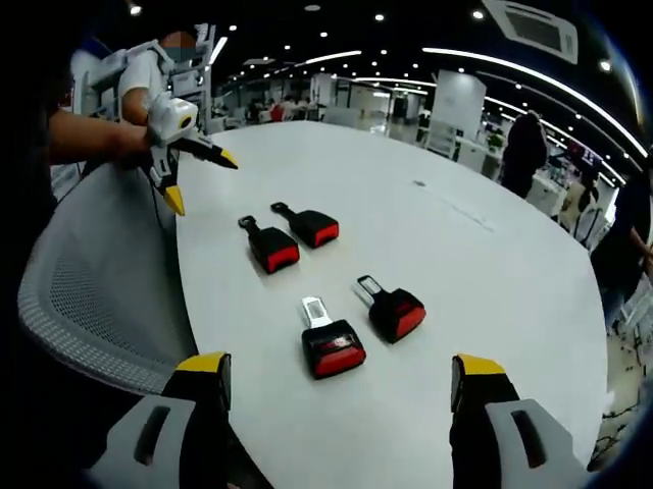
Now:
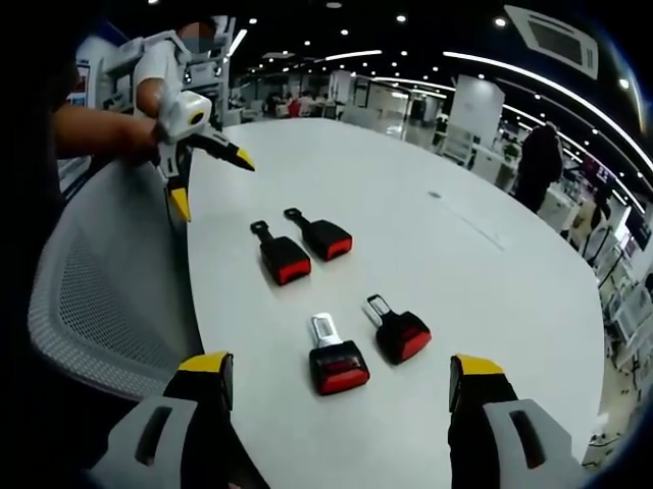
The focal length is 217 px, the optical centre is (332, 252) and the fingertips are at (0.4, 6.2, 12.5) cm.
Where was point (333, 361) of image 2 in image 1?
[327, 341]
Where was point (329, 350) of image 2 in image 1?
[321, 331]
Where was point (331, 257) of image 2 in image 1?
[318, 244]
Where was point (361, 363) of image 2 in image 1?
[356, 341]
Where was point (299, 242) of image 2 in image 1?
[286, 232]
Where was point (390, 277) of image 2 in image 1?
[379, 259]
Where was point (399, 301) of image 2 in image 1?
[390, 280]
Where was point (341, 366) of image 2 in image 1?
[335, 345]
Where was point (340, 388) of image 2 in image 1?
[335, 370]
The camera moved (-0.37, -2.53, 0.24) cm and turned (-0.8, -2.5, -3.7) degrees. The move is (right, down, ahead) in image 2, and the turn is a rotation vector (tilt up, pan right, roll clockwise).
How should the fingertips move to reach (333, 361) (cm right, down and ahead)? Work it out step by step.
In image 1: (327, 341)
Lens distortion: too large to triangulate
Estimated depth ≈ 18.6 cm
Right of the camera ≈ 0.1 cm
Down from the camera ≈ 10.4 cm
From the fingertips = (right, down, depth) − fingertips = (0.1, 10.4, 18.6) − (0.4, 6.2, 12.5) = (-0.3, 4.2, 6.1) cm
If I closed now, would that point be between the fingertips? no
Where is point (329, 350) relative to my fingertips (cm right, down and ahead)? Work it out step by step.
In image 1: (321, 331)
Lens distortion: too large to triangulate
Estimated depth ≈ 19.6 cm
Right of the camera ≈ -0.4 cm
Down from the camera ≈ 9.7 cm
From the fingertips = (right, down, depth) − fingertips = (-0.4, 9.7, 19.6) − (0.4, 6.2, 12.5) = (-0.8, 3.5, 7.1) cm
If I closed now, would that point be between the fingertips? no
